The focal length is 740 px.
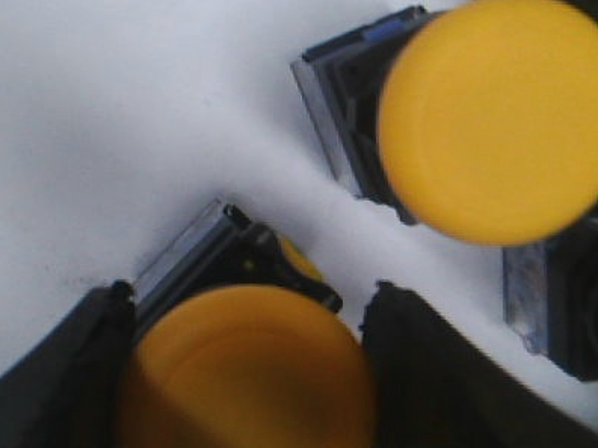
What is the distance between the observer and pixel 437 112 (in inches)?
4.26

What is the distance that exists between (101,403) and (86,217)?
0.259 feet

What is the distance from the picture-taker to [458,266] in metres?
0.198

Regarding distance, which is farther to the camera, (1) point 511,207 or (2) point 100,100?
(2) point 100,100

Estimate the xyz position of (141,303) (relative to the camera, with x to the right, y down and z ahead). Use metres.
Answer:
(-0.033, 0.017, 0.156)

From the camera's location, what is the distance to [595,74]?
111 mm

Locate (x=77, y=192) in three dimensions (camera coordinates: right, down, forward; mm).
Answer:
(-53, -8, 175)

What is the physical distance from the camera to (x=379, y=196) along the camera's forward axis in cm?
15.4

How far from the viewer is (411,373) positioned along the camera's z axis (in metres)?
0.108

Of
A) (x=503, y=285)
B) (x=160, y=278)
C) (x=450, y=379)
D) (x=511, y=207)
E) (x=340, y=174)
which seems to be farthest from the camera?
(x=503, y=285)

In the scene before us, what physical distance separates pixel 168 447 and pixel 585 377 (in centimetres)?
10.1

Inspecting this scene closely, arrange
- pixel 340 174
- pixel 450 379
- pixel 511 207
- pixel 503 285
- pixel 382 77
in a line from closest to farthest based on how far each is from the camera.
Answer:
pixel 450 379 < pixel 511 207 < pixel 382 77 < pixel 340 174 < pixel 503 285

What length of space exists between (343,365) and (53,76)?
0.330ft

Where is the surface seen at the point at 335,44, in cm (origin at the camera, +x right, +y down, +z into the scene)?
(0.8, -4.0, 16.3)

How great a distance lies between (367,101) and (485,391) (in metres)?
0.063

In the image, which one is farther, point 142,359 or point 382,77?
point 382,77

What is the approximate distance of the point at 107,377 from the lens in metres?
0.110

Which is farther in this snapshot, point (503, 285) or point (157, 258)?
point (503, 285)

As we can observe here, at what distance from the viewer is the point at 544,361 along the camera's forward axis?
0.209 m

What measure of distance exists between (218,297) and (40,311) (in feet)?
0.278

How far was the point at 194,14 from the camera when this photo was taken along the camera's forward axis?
171 mm

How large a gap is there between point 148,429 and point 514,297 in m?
0.115

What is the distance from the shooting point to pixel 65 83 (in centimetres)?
16.9
